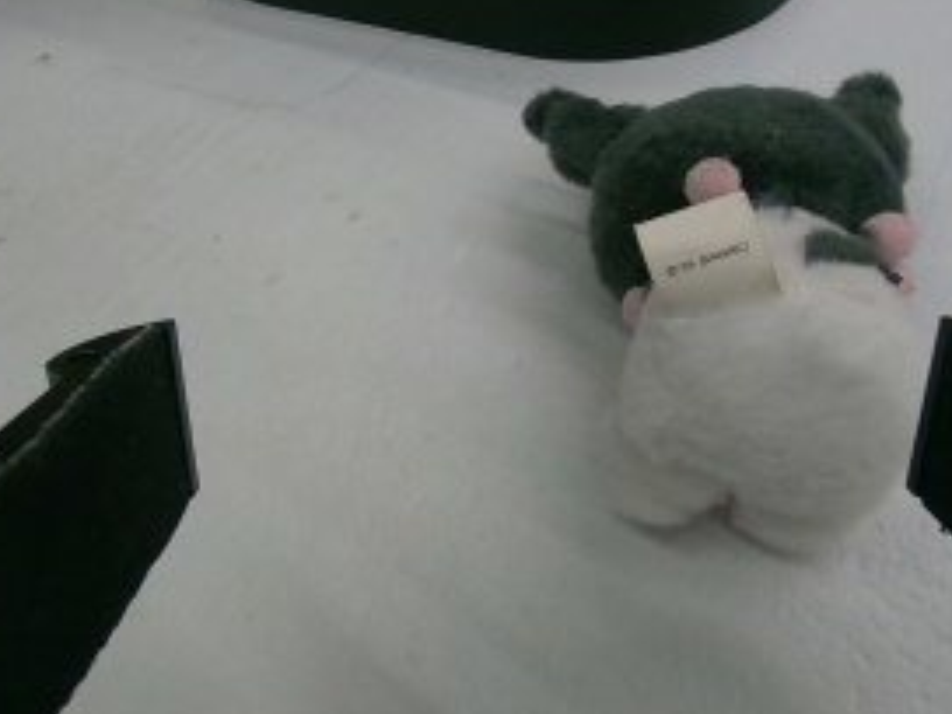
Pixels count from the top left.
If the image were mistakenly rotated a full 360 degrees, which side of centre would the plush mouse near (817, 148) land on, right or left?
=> right
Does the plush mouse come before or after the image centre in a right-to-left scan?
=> before
